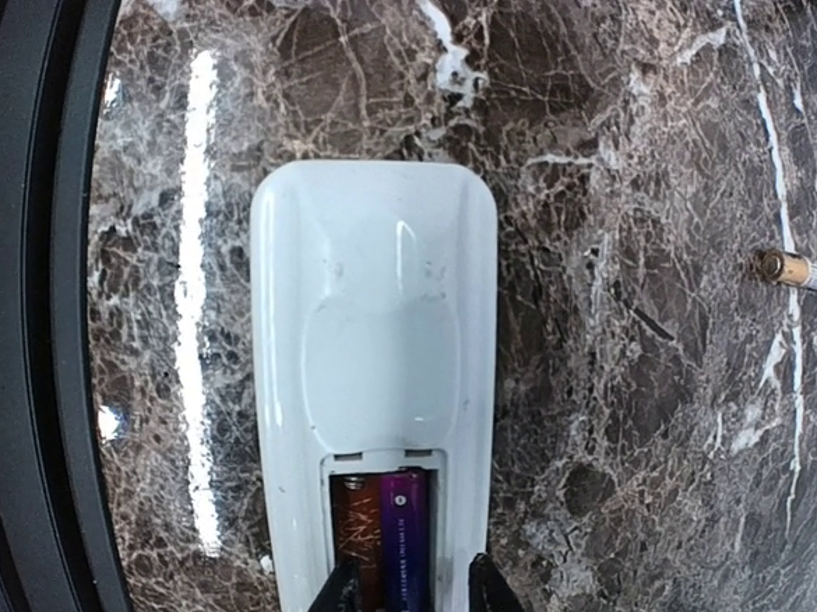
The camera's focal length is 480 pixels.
Is pulling the purple battery near x=405, y=488 to the right in the photo a way to move it away from the gold-and-white cylindrical battery near x=781, y=267? -> No.
If the gold-and-white cylindrical battery near x=781, y=267 were nudged slightly to the left in the image, would the gap between it and the purple battery near x=405, y=488 in the photo shrink? -> Yes.
